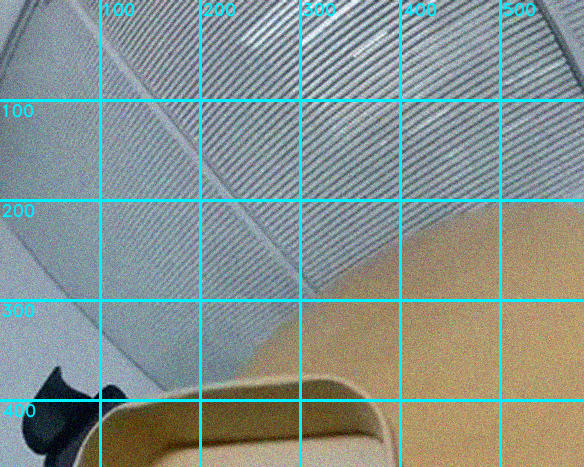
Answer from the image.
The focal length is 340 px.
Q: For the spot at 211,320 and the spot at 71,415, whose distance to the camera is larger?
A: the spot at 211,320
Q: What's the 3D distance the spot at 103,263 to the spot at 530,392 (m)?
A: ~1.83 m
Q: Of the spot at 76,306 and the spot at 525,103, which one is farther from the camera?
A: the spot at 76,306
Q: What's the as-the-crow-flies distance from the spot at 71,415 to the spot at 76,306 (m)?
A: ~0.94 m
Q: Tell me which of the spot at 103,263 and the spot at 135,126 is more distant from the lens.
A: the spot at 103,263
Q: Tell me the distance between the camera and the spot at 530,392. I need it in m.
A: ~0.24 m
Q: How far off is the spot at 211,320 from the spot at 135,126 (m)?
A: ~0.86 m
